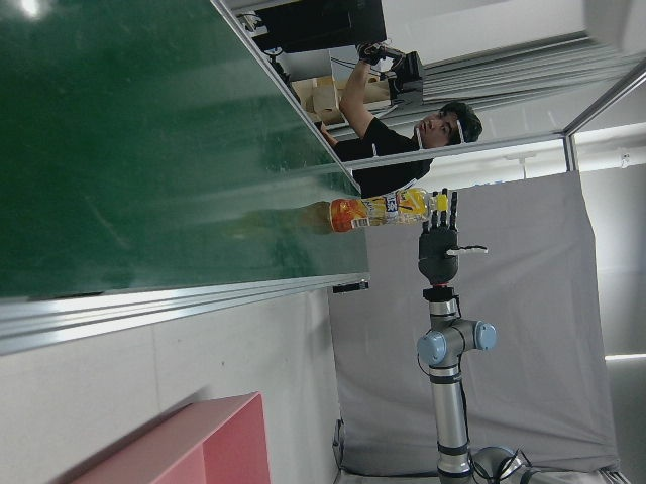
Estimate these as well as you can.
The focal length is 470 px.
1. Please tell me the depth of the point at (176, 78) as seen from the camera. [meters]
approx. 0.321 meters
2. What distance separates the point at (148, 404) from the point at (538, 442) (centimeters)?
approx. 145.4 centimeters
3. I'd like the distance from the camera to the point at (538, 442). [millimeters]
approx. 1583 millimeters
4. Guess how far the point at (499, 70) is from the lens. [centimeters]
approx. 276.4 centimeters
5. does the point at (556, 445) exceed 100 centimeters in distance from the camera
yes
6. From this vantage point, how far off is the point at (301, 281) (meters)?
approx. 0.614 meters
